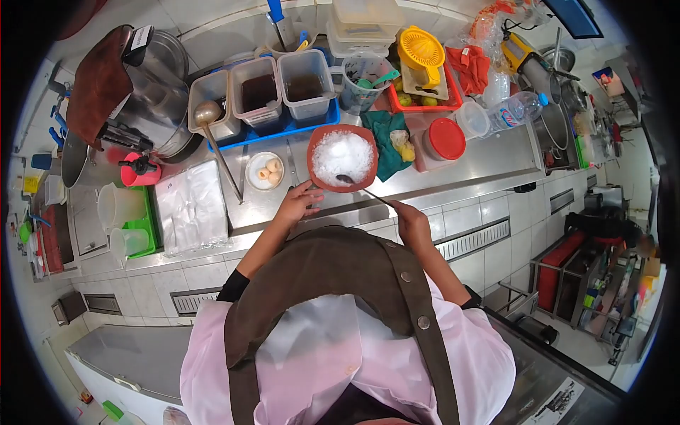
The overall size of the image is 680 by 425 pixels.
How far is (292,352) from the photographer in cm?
17.1

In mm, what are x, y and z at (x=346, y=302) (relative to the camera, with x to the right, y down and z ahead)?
(4, 91, 213)

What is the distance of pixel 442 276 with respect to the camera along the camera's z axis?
0.388m

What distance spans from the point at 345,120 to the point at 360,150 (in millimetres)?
151

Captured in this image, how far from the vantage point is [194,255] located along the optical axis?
0.494 metres

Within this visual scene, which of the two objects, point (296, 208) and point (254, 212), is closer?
point (296, 208)

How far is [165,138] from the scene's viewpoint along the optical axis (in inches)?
14.88

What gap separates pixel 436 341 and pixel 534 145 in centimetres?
101.7

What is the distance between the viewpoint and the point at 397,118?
22.40 inches

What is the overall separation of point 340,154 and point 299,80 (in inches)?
10.74

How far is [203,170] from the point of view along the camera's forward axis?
0.513 metres

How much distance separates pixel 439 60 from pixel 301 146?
1.523 feet

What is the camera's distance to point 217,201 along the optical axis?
1.719 ft

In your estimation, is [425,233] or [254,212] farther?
[254,212]

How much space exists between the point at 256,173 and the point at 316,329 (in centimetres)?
45.5

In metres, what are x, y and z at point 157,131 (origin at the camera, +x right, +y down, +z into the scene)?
(-0.444, -0.199, 0.354)

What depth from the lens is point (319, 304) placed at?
8.26 inches

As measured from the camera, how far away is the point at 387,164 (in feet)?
1.859

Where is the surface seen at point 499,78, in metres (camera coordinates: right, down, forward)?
(0.508, -0.440, 0.462)

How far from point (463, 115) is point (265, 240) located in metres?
0.557

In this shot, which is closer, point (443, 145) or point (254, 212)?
point (443, 145)
